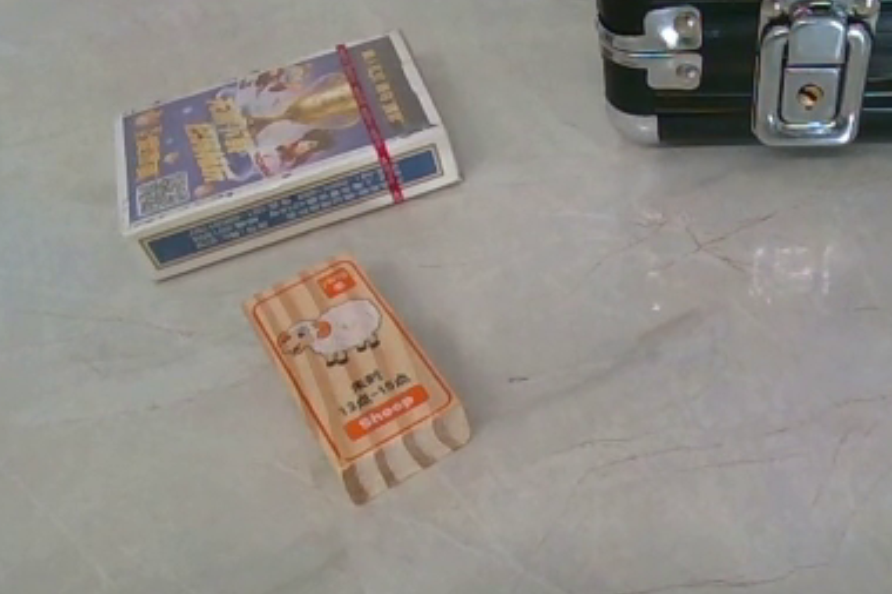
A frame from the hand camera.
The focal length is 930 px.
How long is the box at (266, 156)? Reply in plain English. Answer: Roughly 8.7 cm at its longest.
What's the actual width across the small printed card at (381, 412)? Reply in plain English. Answer: About 2.7 cm across.
